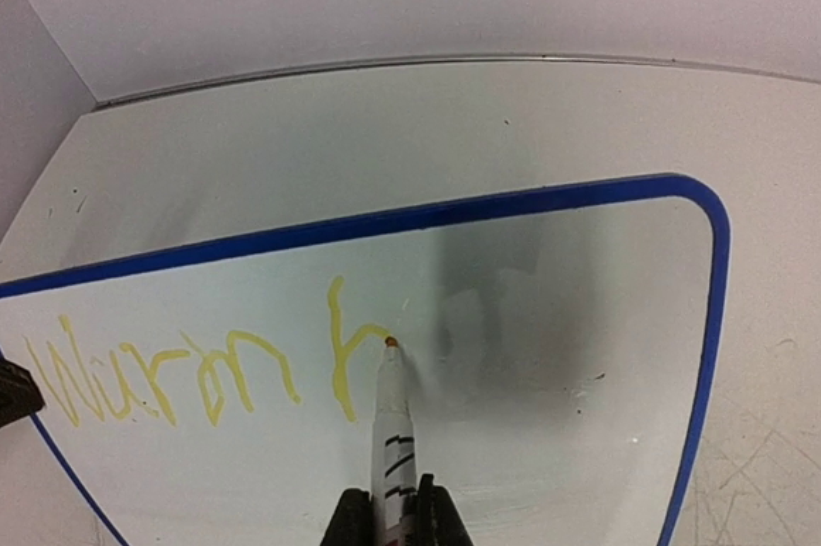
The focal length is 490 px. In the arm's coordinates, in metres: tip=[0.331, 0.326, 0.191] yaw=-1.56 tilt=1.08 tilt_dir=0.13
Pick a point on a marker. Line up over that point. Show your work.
Marker: at (394, 475)
Going straight down, the gripper lands at: (468, 537)
Gap right in the picture: about -0.002 m
Gap up in the picture: about 0.006 m
Picture right, in the arm's axes = (cos(yaw), sin(yaw)) = (cos(-1.56), sin(-1.56)) = (0.011, -1.000)
Picture up, in the arm's axes = (-sin(yaw), cos(yaw)) = (1.000, 0.011)
Move = gap right * picture right + gap up * picture up = -0.002 * (0.011, -1.000) + 0.006 * (1.000, 0.011) = (0.006, 0.002) m
Goal = tip + move = (0.331, 0.326) + (0.006, 0.002) = (0.337, 0.328) m
Length of the move = sqrt(0.006^2 + 0.002^2) = 0.006 m
Already lined up (within 0.02 m)? 0.006 < 0.02, so yes
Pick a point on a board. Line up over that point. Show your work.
Board: at (201, 372)
Going straight down, the gripper lands at: (468, 537)
Gap right in the picture: about -0.082 m
Gap up in the picture: about 0.051 m
Picture right, in the arm's axes = (cos(yaw), sin(yaw)) = (cos(-1.56), sin(-1.56)) = (0.011, -1.000)
Picture up, in the arm's axes = (-sin(yaw), cos(yaw)) = (1.000, 0.011)
Move = gap right * picture right + gap up * picture up = -0.082 * (0.011, -1.000) + 0.051 * (1.000, 0.011) = (0.050, 0.083) m
Goal = tip + move = (0.331, 0.326) + (0.050, 0.083) = (0.381, 0.409) m
Length of the move = sqrt(0.050^2 + 0.083^2) = 0.097 m
Already lined up (within 0.02 m)? 0.097 >= 0.02, so no
